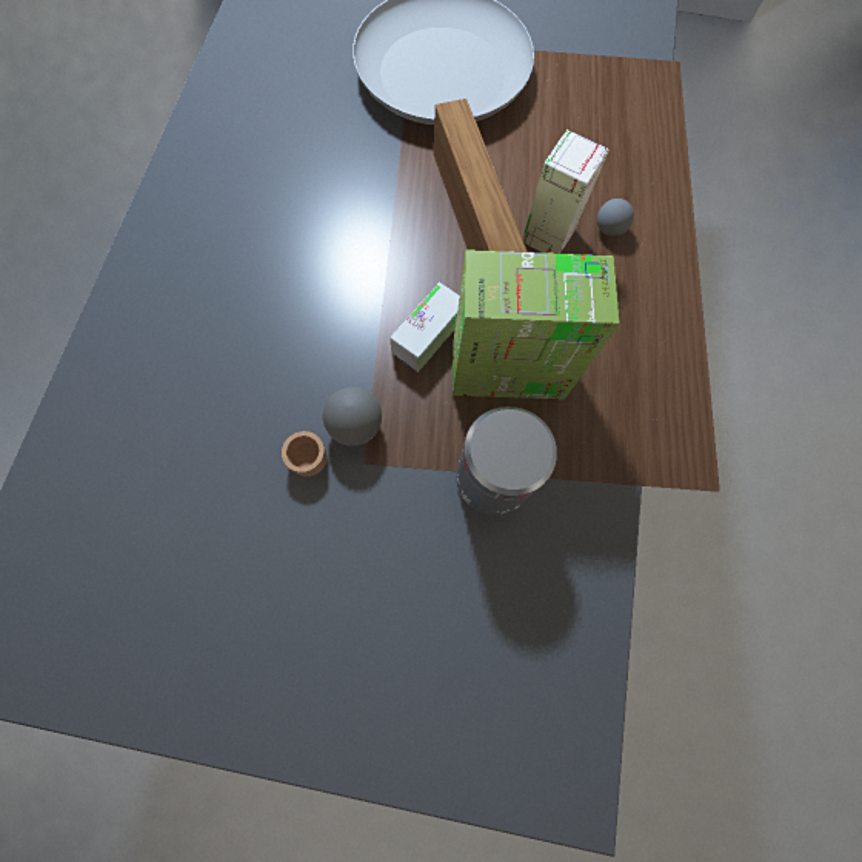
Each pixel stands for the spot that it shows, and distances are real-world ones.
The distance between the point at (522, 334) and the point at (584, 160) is 21.0 centimetres.
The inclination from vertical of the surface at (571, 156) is 90 deg.
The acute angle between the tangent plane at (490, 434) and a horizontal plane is 0 deg.
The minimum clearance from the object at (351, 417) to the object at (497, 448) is 8.3 centimetres.
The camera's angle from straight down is 18 deg.
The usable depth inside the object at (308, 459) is 2.3 centimetres.
